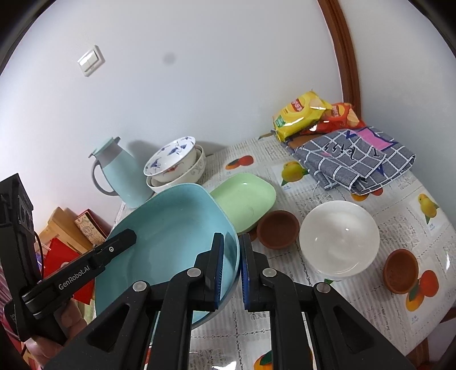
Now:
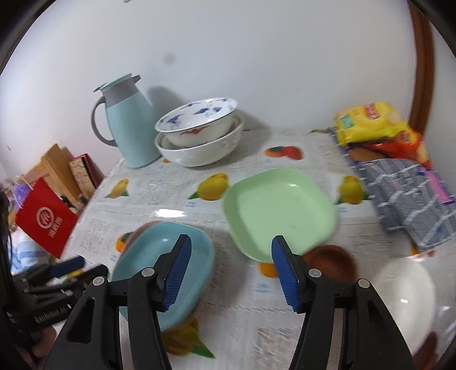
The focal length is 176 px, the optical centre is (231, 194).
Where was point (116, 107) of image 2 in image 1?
[109, 166]
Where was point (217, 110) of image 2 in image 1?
[183, 147]
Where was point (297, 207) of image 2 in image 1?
[253, 196]
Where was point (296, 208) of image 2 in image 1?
[252, 197]
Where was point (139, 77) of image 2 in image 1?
[118, 138]
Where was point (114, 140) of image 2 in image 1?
[114, 191]
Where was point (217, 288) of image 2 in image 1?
hidden
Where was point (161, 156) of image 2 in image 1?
[154, 192]
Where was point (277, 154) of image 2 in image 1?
[234, 166]
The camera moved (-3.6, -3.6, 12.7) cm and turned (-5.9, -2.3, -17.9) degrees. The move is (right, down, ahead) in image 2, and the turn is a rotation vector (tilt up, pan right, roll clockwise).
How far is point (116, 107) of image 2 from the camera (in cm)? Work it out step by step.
Match in image 1: (109, 166)
Lens distortion: too large to triangulate
Estimated depth ≈ 29.6 cm
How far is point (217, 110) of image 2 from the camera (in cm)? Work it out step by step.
Match in image 1: (183, 147)
Lens distortion: too large to triangulate
Estimated depth ≈ 39.4 cm
